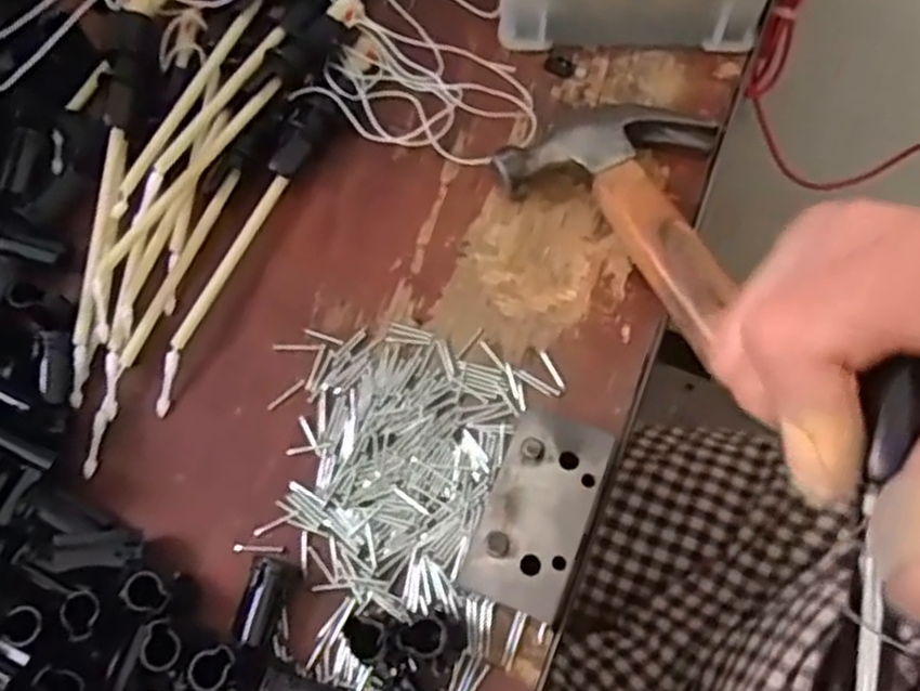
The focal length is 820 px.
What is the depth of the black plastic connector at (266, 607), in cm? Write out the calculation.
Endpoints: (280, 559), (242, 645)
True size ≈ 4.0 cm
Apparent size = √((280 − 242)² + (645 − 559)²) = 94 px
Distance from the camera = focal length × true size ÷ apparent size = 820 × 4.0 ÷ 94 = 34.9 cm
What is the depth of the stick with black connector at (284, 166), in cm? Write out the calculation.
Endpoints: (330, 100), (156, 401)
True size ≈ 16.9 cm
Apparent size = √((330 − 156)² + (401 − 100)²) = 348 px
Distance from the camera = focal length × true size ÷ apparent size = 820 × 16.9 ÷ 348 = 39.8 cm
